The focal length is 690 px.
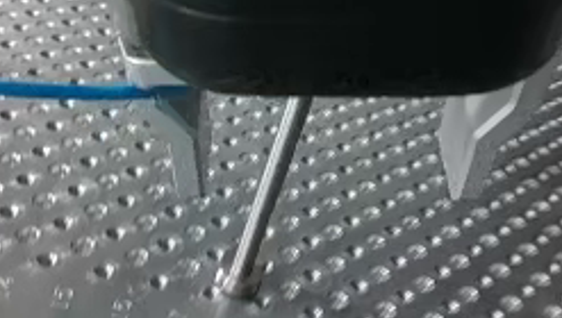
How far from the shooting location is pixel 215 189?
0.31 metres

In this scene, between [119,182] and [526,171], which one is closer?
[119,182]

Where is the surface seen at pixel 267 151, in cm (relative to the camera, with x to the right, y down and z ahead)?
(-0.7, -0.4, 34.6)

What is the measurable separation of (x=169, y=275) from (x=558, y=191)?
0.770 feet

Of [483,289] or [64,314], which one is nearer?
[64,314]

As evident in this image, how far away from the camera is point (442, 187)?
0.36 meters

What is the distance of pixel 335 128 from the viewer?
38.2 centimetres

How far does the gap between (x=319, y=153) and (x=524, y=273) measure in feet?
0.37

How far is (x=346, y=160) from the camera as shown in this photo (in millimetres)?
355

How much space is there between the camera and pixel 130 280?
0.25 meters

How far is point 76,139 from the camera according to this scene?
12.17 inches

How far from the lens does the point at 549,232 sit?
1.168 ft

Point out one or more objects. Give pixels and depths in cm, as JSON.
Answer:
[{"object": "thin metal post", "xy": [265, 185], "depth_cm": 23.9}]

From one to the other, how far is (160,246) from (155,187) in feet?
0.11

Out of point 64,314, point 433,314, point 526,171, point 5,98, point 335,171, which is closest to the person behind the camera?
point 64,314

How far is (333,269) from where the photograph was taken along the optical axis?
0.29 metres

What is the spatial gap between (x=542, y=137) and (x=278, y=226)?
21.9 centimetres

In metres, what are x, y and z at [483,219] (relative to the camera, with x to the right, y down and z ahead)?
(0.101, 0.030, 0.346)
